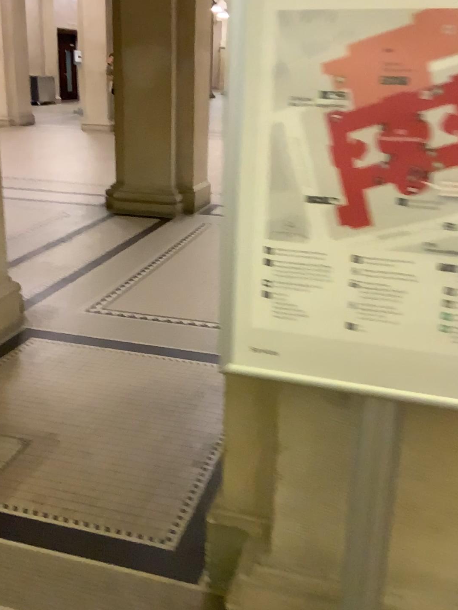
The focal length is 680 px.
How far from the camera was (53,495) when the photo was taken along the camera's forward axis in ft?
8.18

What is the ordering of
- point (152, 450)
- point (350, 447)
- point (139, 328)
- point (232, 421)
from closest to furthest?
point (350, 447) < point (232, 421) < point (152, 450) < point (139, 328)

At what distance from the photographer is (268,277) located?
1256 mm

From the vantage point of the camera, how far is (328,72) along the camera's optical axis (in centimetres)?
111

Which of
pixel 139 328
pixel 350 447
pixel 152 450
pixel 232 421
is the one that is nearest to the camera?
pixel 350 447

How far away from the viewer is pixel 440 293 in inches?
46.2

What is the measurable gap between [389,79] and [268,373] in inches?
22.7

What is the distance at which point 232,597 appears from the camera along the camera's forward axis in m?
1.87

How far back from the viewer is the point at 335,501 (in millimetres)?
1728

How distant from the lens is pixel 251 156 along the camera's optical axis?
3.93 ft

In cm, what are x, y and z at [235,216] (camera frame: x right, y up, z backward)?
(1, 16, -125)

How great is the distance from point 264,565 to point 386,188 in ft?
3.76

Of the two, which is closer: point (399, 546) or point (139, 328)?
point (399, 546)

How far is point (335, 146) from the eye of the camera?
1.14 m

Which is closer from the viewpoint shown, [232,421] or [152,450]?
[232,421]

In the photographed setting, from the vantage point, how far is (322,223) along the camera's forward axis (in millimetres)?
1193

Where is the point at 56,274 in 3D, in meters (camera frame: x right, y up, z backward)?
(-1.26, 0.22, -4.90)

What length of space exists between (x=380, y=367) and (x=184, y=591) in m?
1.19

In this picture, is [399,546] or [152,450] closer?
[399,546]

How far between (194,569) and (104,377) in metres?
1.45

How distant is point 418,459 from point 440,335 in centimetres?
54

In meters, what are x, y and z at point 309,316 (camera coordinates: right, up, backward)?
(0.15, -0.02, -1.26)

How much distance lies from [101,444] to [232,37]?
81.3 inches
